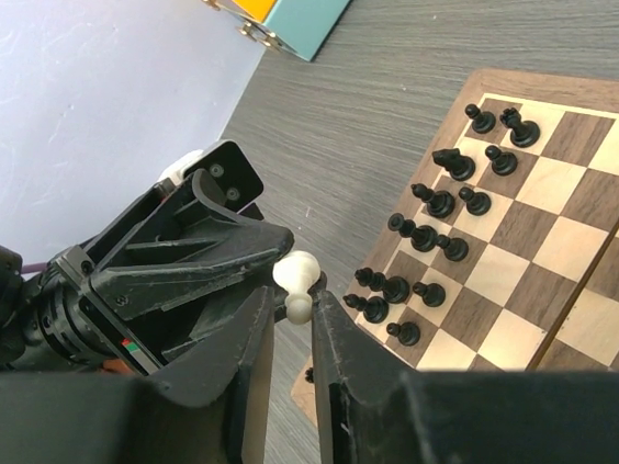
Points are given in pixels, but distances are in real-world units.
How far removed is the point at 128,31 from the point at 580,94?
534 mm

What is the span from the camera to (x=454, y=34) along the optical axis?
41.2 centimetres

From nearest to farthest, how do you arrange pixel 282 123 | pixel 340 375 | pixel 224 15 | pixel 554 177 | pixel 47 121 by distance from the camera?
pixel 340 375 < pixel 554 177 < pixel 282 123 < pixel 47 121 < pixel 224 15

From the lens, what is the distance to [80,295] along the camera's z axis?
18.5cm

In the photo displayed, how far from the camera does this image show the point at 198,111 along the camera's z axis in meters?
0.691

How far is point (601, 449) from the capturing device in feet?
0.101

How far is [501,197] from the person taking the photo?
0.988 feet

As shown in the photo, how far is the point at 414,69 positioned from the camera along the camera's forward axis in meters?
0.432

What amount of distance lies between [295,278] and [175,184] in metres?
0.131

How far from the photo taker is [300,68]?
569 millimetres

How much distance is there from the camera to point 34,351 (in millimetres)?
239

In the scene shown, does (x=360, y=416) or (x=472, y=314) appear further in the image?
(x=472, y=314)

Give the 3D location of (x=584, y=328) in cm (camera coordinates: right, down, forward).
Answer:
(14.0, 4.9, 24.2)

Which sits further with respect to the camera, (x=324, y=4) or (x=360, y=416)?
(x=324, y=4)

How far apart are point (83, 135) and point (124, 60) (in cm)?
11.1

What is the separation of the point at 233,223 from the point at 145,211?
0.066m

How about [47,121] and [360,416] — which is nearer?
[360,416]

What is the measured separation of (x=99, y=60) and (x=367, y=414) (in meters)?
0.662

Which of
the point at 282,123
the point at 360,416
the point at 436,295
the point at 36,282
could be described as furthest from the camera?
the point at 282,123

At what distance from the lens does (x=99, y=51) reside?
1.953 feet

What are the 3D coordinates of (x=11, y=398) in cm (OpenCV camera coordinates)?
(-2.1, 1.2, 3.2)

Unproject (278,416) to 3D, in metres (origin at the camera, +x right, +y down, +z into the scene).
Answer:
(-0.027, 0.159, 0.405)

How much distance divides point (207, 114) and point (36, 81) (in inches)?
8.82
